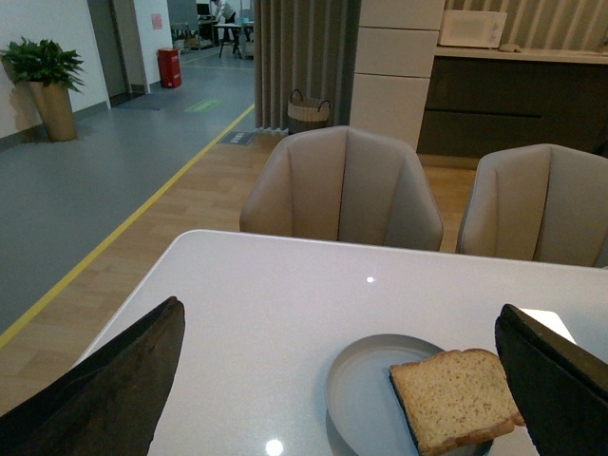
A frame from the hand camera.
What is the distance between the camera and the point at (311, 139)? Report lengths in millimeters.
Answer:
roughly 928 mm
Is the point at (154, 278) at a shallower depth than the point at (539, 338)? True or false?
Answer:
false
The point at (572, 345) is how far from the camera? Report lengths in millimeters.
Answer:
roughly 81 mm
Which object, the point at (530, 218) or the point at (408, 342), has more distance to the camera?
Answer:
the point at (530, 218)
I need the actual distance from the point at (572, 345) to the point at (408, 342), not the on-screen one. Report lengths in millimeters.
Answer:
roughly 484 mm
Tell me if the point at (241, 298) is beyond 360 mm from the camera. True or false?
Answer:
true
